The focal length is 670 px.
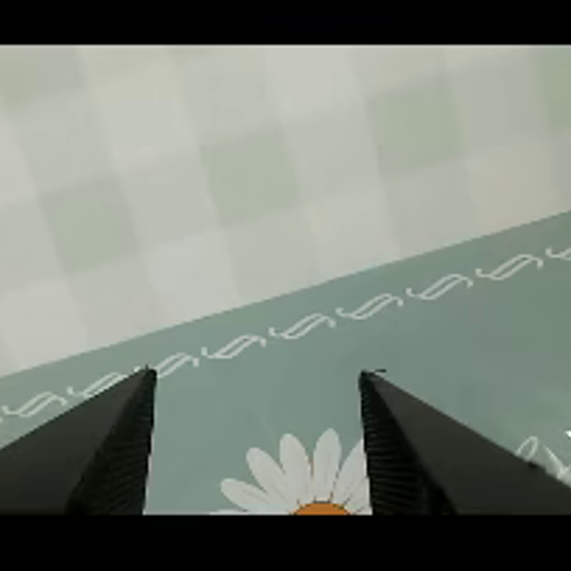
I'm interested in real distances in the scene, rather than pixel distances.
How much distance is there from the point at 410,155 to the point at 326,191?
1.66 inches

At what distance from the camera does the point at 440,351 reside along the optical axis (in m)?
0.337

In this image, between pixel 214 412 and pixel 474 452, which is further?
pixel 214 412

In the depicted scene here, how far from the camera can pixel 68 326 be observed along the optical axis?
324 mm

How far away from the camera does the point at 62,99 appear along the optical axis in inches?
11.79

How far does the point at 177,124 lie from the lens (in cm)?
30.5

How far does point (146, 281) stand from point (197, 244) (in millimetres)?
30

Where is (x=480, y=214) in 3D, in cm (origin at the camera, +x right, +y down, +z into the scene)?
(9.2, -3.4, 32.2)

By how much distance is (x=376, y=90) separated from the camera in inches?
12.04

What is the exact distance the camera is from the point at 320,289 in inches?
12.85

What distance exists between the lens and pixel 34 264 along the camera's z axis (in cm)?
31.6

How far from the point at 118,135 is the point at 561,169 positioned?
20.6cm

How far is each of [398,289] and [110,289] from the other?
5.48 inches

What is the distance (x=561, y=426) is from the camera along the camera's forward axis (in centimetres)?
35.1

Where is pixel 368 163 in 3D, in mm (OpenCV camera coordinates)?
(38, -57, 314)

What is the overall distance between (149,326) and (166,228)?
1.93 inches

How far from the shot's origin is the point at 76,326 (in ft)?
1.062

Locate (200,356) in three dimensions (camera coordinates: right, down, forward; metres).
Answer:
(-0.042, 0.035, 0.331)

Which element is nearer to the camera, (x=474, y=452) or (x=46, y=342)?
(x=474, y=452)
